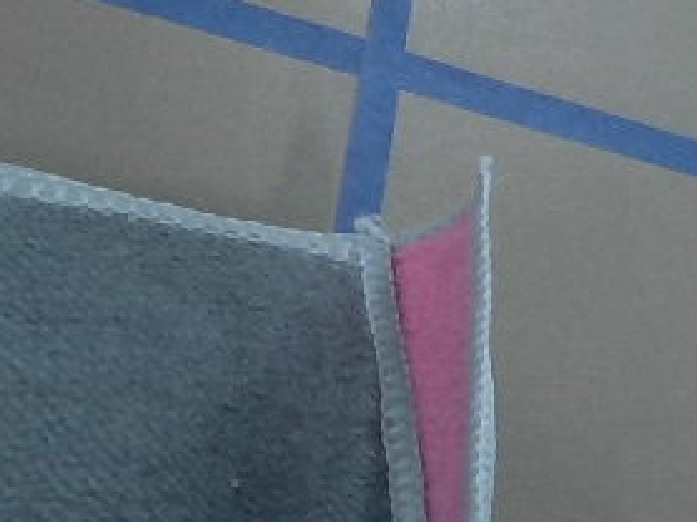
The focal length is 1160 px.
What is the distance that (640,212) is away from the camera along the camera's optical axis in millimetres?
277

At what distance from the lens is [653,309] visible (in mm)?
271

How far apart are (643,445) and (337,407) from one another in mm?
77

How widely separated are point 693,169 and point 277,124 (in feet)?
0.356

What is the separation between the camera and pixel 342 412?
0.734 feet

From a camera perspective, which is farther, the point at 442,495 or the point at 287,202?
the point at 287,202

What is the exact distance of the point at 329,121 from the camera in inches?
10.06

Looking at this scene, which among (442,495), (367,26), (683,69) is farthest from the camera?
(683,69)

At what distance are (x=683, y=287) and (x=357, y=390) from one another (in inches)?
3.70

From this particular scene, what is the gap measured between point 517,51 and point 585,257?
0.175 ft

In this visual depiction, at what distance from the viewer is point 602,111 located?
11.15 inches

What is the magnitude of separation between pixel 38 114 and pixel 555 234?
0.383 ft

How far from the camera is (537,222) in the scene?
0.873ft

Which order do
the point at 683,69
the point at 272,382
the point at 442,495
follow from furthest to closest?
the point at 683,69 > the point at 272,382 > the point at 442,495

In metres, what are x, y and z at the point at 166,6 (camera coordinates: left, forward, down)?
(0.040, 0.251, -0.055)

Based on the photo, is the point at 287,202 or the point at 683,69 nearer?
the point at 287,202

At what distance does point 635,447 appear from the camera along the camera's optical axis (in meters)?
0.259

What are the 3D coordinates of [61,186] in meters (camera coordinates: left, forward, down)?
(0.054, 0.221, -0.014)

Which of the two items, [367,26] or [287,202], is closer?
[287,202]

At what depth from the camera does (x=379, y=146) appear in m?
0.259

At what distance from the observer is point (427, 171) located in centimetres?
26.0

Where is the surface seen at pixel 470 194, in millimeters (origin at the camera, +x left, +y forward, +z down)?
(-27, 261, -15)

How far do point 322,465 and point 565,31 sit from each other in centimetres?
13.0
